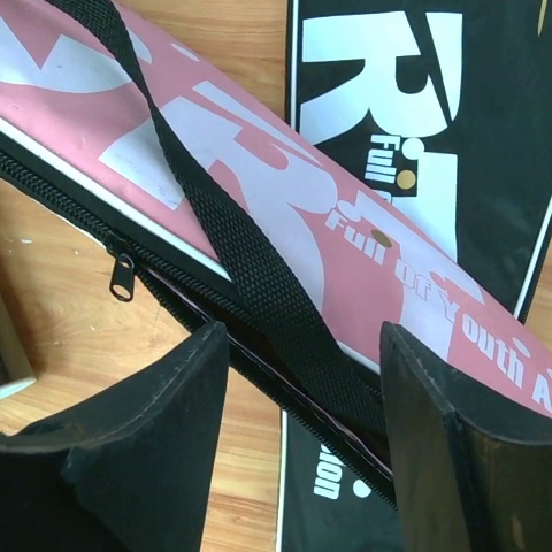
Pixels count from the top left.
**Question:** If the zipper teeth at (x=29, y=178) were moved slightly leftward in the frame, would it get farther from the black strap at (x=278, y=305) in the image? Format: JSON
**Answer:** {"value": "yes"}

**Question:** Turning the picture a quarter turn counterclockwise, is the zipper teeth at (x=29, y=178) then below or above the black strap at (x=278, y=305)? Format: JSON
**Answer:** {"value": "below"}

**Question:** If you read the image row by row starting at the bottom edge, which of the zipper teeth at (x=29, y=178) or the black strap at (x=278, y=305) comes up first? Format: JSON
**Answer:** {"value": "the black strap"}

